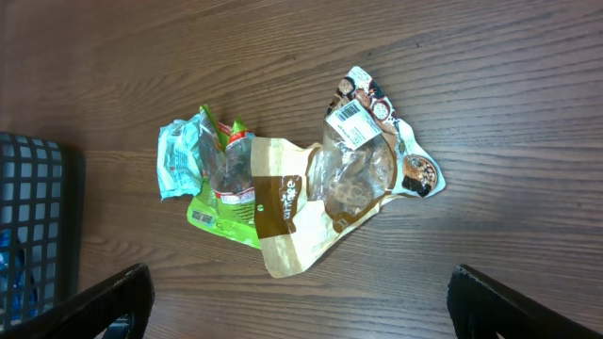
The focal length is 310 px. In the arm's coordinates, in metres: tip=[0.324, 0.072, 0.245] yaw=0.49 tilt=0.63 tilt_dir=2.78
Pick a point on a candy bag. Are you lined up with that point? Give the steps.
Candy bag: at (325, 185)
Spot straight below the gripper: (403, 207)
Gap right in the picture ≈ -0.075 m
Gap up in the picture ≈ 0.024 m
Picture right, in the arm's axes = (cos(yaw), sin(yaw)) = (cos(0.49), sin(0.49)) = (0.882, 0.471)
Picture up, in the arm's axes = (-sin(yaw), cos(yaw)) = (-0.471, 0.882)
Move = gap right · picture right + gap up · picture up = -0.075 · (0.882, 0.471) + 0.024 · (-0.471, 0.882) = (-0.077, -0.014) m
Target = tip + move = (0.324, 0.072) + (-0.077, -0.014) = (0.247, 0.058) m
Distance to move = √((-0.077)² + (-0.014)²) = 0.078 m
Lined up (within 0.02 m)? 0.078 ≥ 0.02, so no
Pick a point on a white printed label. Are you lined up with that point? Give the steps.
White printed label: at (350, 121)
Spot straight below the gripper: (403, 207)
Gap right in the picture ≈ -0.046 m
Gap up in the picture ≈ 0.090 m
Picture right, in the arm's axes = (cos(yaw), sin(yaw)) = (cos(0.49), sin(0.49)) = (0.882, 0.471)
Picture up, in the arm's axes = (-sin(yaw), cos(yaw)) = (-0.471, 0.882)
Move = gap right · picture right + gap up · picture up = -0.046 · (0.882, 0.471) + 0.090 · (-0.471, 0.882) = (-0.083, 0.058) m
Target = tip + move = (0.324, 0.072) + (-0.083, 0.058) = (0.241, 0.130) m
Distance to move = √((-0.083)² + 0.058²) = 0.101 m
Lined up (within 0.02 m)? 0.101 ≥ 0.02, so no
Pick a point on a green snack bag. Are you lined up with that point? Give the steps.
Green snack bag: at (220, 211)
Spot straight below the gripper: (403, 207)
Gap right in the picture ≈ -0.219 m
Gap up in the picture ≈ -0.013 m
Picture right, in the arm's axes = (cos(yaw), sin(yaw)) = (cos(0.49), sin(0.49)) = (0.882, 0.471)
Picture up, in the arm's axes = (-sin(yaw), cos(yaw)) = (-0.471, 0.882)
Move = gap right · picture right + gap up · picture up = -0.219 · (0.882, 0.471) + (-0.013) · (-0.471, 0.882) = (-0.187, -0.115) m
Target = tip + move = (0.324, 0.072) + (-0.187, -0.115) = (0.137, -0.043) m
Distance to move = √((-0.187)² + (-0.115)²) = 0.220 m
Lined up (within 0.02 m)? 0.220 ≥ 0.02, so no
